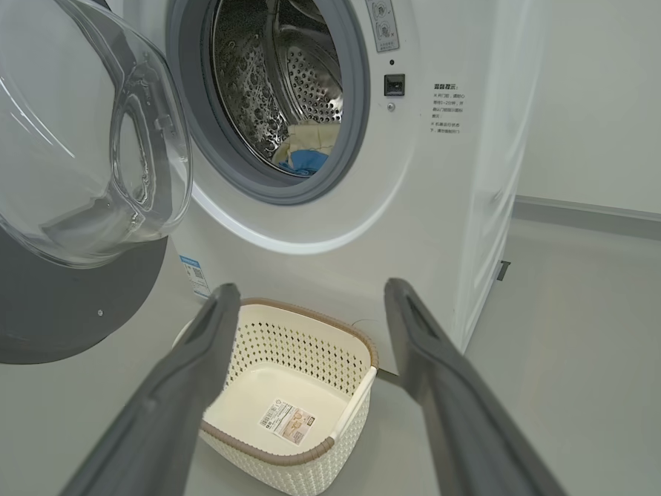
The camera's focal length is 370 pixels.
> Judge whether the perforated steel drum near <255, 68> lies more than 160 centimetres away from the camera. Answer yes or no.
No
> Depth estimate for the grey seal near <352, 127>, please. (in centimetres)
41.8 centimetres
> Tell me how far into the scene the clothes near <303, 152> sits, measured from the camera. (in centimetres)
60.2 centimetres
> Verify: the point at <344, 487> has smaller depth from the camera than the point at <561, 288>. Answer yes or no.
Yes
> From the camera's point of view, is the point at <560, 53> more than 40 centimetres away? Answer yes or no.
Yes
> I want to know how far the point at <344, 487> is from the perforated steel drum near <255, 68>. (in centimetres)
72.7 centimetres
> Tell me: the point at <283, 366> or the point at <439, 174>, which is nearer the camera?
The point at <439, 174>
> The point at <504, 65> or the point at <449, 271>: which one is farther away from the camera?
The point at <449, 271>
